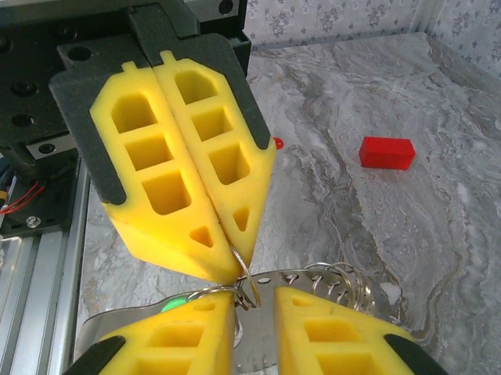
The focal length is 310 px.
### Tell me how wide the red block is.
3.8 centimetres

